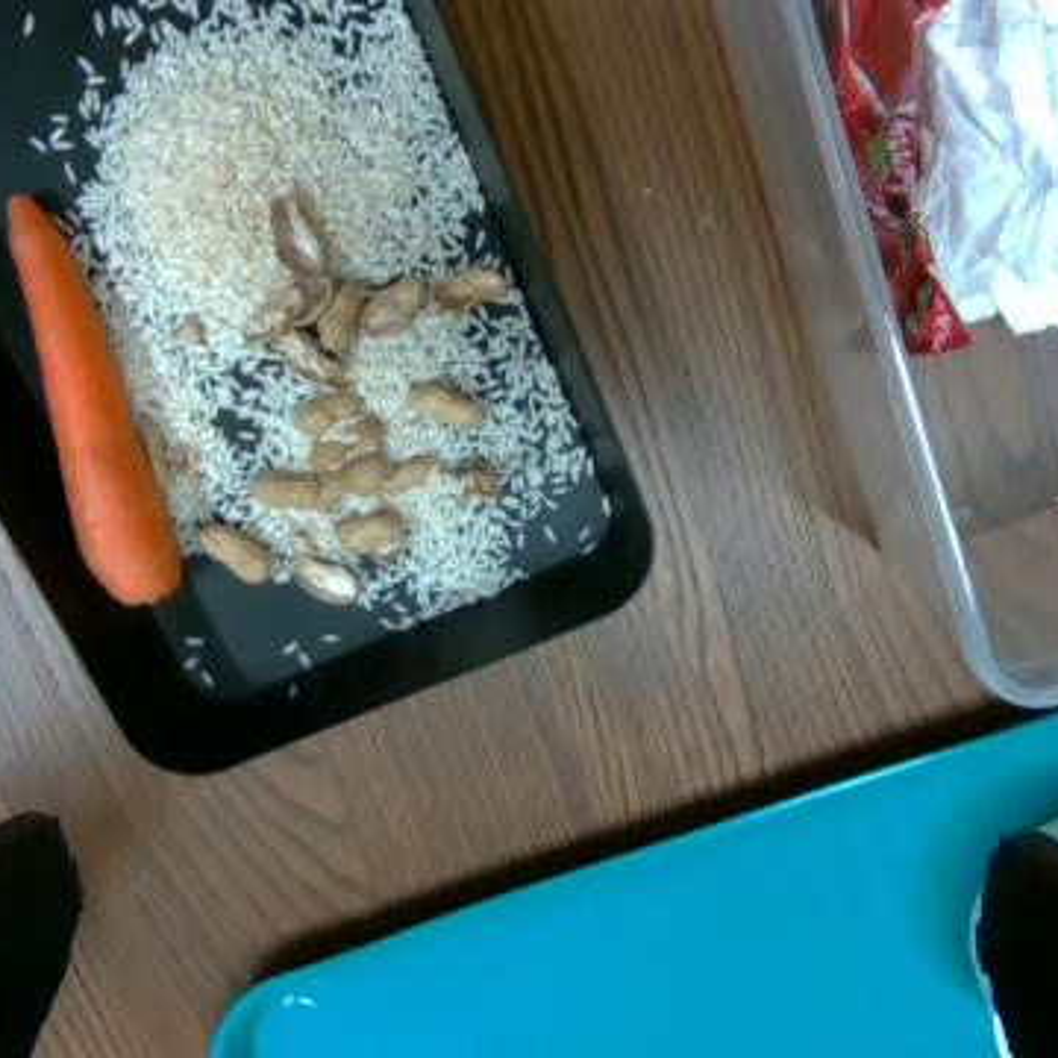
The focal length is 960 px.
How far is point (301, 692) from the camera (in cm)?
35.1
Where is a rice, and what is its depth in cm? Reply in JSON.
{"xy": [277, 101], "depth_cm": 29.7}
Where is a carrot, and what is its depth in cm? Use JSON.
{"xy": [121, 515], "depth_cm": 30.9}
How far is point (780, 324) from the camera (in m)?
0.326
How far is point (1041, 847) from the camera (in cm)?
8.8
